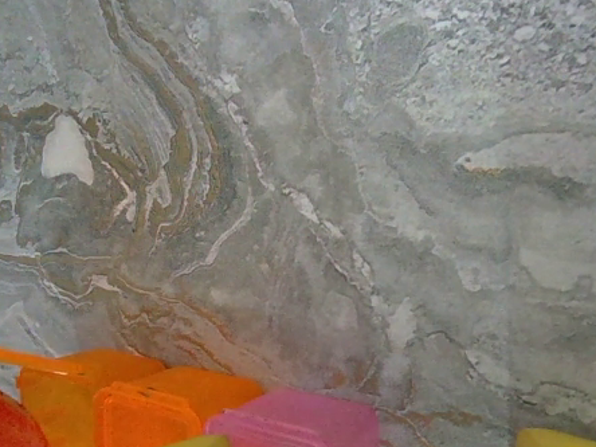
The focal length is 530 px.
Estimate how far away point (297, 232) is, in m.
0.112
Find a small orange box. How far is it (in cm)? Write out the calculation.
Pixel: (156, 411)
Opposite edges: (96, 427), (252, 379)
Size in the image = sqrt((252 - 96)^2 + (427 - 379)^2) = 163 px
Real size: about 3.3 cm
Distance from the camera = focal length * real size / size in the image = 530 * 3.3 / 163 = 10.7 cm
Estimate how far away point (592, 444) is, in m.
0.082
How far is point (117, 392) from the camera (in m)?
0.106
